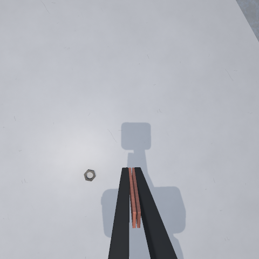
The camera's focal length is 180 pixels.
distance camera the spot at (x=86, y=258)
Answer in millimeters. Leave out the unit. 280
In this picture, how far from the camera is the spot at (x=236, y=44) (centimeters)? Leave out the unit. 36.1
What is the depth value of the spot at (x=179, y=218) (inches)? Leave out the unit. 12.3
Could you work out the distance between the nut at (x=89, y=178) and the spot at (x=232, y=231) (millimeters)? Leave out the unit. 258
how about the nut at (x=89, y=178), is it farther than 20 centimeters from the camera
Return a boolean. True
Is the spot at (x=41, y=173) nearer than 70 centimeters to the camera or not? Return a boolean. True
